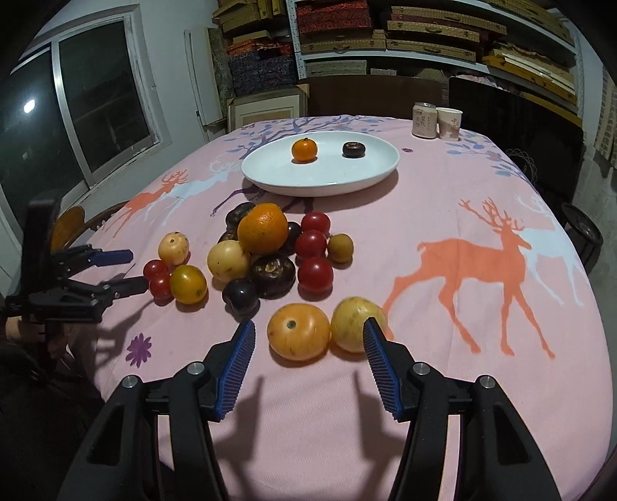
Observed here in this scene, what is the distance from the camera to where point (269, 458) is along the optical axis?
4.29 inches

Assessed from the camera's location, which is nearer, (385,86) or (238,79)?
(385,86)

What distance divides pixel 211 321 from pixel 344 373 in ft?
0.401

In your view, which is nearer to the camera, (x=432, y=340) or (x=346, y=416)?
(x=346, y=416)

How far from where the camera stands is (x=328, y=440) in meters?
0.116

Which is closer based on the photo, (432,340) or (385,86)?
(432,340)

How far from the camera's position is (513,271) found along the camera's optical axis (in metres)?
0.182

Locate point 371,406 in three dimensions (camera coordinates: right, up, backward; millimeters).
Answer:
(39, -92, -129)

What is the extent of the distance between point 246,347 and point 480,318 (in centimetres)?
18.2

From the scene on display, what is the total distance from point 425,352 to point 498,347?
68 mm

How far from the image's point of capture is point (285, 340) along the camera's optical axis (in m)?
0.148

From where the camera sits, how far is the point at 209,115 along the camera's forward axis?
1.392 m

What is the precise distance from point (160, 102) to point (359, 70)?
125.7 centimetres

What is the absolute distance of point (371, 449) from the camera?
4.24 inches

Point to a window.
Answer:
(77, 103)

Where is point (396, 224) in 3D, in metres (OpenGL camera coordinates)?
(0.098, 0.044, -0.258)

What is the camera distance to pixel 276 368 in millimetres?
158

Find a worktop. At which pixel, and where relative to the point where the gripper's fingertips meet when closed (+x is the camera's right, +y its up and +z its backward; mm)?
[444, 231], offset (151, 72, -109)

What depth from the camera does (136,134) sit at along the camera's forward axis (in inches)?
41.08
